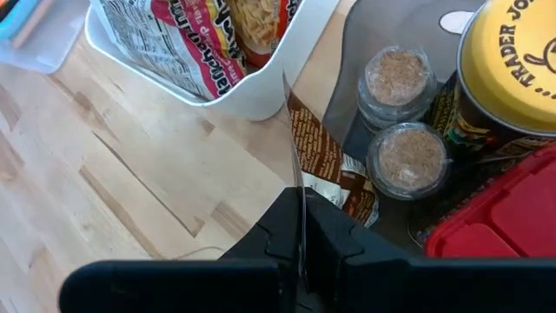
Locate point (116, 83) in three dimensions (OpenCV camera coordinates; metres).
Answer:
(-0.168, -0.075, 0.296)

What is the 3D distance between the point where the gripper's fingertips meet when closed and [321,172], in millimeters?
21

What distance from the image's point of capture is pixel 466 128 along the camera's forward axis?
110mm

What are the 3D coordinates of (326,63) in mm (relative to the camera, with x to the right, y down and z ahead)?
(39, -71, 220)

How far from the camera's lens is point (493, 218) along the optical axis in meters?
0.101

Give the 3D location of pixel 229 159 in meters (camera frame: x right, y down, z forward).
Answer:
(-0.039, 0.004, 0.241)

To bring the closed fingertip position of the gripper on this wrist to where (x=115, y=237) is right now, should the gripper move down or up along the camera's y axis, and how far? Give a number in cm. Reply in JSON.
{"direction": "down", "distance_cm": 6.3}

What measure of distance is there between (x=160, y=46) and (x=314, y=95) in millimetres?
114

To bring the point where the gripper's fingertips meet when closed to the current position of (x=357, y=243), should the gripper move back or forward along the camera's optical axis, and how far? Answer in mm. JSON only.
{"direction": "back", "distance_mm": 45}

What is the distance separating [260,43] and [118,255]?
237 millimetres

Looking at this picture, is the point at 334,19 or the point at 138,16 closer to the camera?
the point at 138,16

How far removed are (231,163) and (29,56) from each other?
0.312 m

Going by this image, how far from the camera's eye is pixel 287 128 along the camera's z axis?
0.226 m

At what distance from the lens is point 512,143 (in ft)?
0.339

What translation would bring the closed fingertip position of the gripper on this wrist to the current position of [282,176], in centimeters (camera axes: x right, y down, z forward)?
(-0.5, -0.1, 11.4)

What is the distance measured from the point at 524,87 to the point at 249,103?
5.53 inches

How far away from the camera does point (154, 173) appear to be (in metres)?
0.266

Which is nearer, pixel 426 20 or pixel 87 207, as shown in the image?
pixel 426 20

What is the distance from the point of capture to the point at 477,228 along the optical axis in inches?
4.04

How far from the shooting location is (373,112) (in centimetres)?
15.1

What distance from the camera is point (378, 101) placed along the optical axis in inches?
5.60

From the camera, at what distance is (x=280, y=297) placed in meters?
0.037

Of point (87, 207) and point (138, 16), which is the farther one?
point (87, 207)

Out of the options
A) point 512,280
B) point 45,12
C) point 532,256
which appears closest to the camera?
point 512,280

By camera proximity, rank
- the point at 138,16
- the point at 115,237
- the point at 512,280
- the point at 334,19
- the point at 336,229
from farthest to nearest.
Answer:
1. the point at 115,237
2. the point at 334,19
3. the point at 138,16
4. the point at 336,229
5. the point at 512,280

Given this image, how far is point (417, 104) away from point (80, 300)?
14.6 cm

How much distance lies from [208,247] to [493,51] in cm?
22.6
